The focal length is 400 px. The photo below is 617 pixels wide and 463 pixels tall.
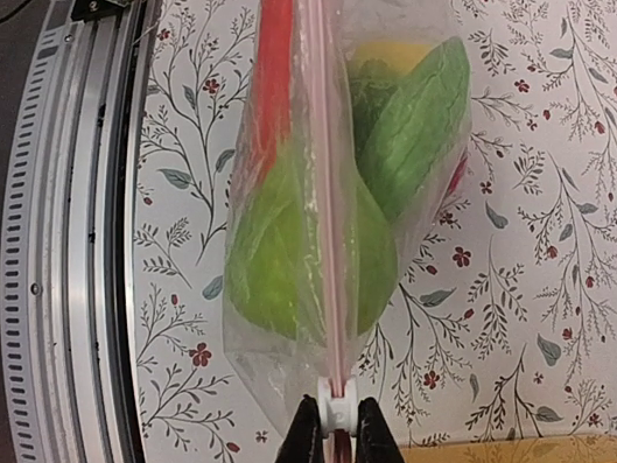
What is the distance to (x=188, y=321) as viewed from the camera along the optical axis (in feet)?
0.997

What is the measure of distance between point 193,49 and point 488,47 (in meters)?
0.306

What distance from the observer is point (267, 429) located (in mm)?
287

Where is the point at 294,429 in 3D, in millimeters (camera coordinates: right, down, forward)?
(-4, 43, 79)

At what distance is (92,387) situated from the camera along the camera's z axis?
0.291 meters

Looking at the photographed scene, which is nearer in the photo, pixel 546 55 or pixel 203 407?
pixel 203 407

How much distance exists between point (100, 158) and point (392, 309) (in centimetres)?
29.1

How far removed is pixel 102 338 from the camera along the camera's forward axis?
30.0cm

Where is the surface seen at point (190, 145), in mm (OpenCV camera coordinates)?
(-104, -75, 334)

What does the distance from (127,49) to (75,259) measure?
0.720 ft

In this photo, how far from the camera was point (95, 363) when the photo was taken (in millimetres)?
297

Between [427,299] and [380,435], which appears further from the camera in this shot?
[427,299]

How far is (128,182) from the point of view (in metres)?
0.330

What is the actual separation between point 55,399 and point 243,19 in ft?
1.333

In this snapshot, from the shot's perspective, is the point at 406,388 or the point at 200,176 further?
the point at 200,176

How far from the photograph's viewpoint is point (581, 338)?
0.977 ft

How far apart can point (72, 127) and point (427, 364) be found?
1.282 feet

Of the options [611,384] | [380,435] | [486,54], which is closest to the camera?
[380,435]

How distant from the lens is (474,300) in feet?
1.008

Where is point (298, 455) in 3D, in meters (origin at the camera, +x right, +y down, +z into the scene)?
(-0.003, 0.044, 0.070)

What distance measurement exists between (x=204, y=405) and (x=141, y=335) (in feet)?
0.249

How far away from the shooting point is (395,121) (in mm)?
165

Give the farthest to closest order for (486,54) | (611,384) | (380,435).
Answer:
(486,54)
(611,384)
(380,435)
